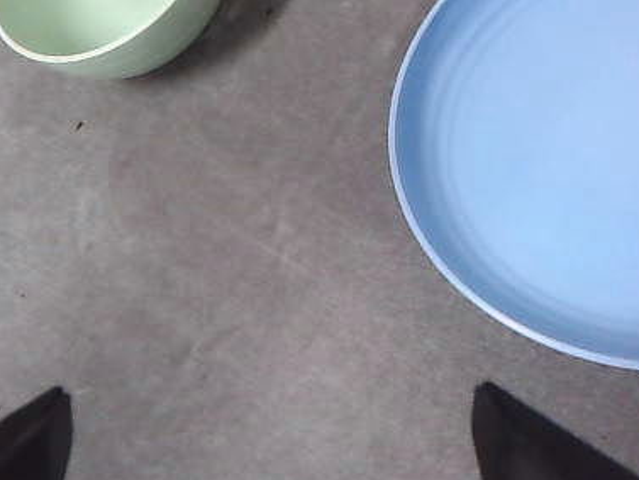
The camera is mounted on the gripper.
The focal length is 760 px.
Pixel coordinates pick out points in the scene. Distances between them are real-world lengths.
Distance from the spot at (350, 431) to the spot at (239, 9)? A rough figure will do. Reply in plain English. Taking depth into account, the spot at (239, 9) and the spot at (350, 431) are 9 in apart.
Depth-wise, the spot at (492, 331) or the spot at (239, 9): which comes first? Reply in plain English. Of the spot at (492, 331) and the spot at (239, 9), the lower depth value goes to the spot at (492, 331).
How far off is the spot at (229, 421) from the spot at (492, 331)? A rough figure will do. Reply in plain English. Straight-line distance, the spot at (492, 331) to the spot at (229, 421): 5 in.
